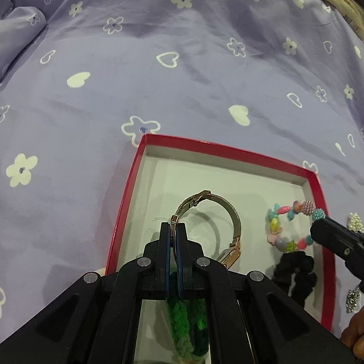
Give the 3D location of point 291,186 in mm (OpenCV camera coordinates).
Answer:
(138, 6, 186)

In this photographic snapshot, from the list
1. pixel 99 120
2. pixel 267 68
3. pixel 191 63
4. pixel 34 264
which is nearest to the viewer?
pixel 34 264

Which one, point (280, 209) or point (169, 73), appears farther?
point (169, 73)

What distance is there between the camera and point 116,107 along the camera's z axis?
17.9 centimetres

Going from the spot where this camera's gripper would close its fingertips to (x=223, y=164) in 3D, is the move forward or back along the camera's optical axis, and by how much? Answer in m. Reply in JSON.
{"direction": "forward", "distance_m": 0.045}

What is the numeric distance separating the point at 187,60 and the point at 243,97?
0.350ft

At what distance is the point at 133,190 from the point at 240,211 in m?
0.100

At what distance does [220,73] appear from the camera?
0.764ft

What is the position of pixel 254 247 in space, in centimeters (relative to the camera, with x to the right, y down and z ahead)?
(6.7, 5.9, 14.1)

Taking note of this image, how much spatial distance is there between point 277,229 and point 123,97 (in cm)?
22.9

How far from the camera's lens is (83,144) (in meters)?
0.151

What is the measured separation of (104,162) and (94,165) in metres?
0.011

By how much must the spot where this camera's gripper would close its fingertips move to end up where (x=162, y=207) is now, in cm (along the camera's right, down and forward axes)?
(-0.9, -1.5, 1.5)

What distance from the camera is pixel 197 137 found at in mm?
191

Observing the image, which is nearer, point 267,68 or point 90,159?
point 90,159

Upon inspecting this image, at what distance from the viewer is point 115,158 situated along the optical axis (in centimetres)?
15.3

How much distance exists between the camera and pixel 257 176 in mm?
181

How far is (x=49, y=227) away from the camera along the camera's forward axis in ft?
0.364

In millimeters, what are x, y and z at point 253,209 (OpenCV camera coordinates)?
(71, 27, 160)

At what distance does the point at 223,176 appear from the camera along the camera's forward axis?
172 mm

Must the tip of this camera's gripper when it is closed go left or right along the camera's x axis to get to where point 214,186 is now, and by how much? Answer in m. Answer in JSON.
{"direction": "right", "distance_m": 0.039}

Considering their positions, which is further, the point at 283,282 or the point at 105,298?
the point at 283,282

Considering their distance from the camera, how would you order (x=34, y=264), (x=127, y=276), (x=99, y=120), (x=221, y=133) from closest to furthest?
(x=127, y=276) → (x=34, y=264) → (x=99, y=120) → (x=221, y=133)

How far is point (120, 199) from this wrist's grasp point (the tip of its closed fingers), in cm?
4.9

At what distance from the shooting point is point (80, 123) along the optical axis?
0.161 m

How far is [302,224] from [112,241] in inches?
7.69
